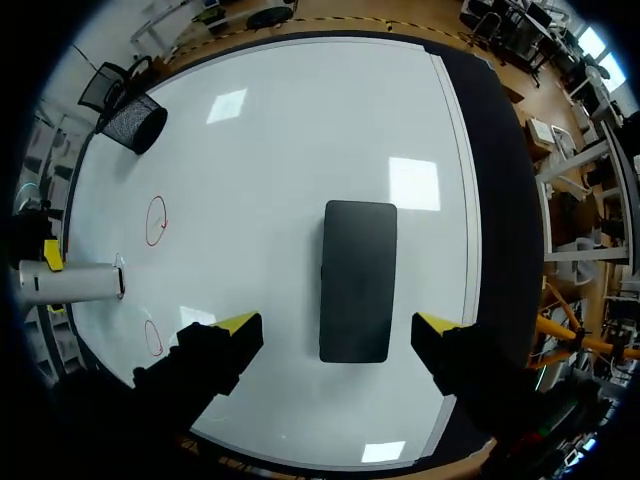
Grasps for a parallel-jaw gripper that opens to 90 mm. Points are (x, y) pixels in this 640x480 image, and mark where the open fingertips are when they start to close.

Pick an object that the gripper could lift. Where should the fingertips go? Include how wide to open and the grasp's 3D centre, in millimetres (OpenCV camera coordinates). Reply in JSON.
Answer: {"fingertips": [[310, 279], [400, 281]], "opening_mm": 71, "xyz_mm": [18, 32, 160]}

